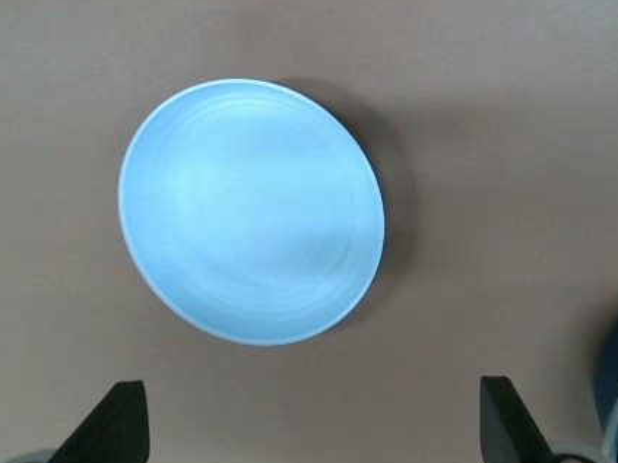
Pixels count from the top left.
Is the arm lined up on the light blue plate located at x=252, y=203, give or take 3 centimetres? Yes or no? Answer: no
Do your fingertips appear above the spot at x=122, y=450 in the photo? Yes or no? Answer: Yes.
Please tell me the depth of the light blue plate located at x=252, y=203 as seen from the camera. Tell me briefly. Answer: Approximately 42.2 centimetres.
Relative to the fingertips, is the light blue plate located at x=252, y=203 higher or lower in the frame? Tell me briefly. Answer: The light blue plate located at x=252, y=203 is higher in the frame.
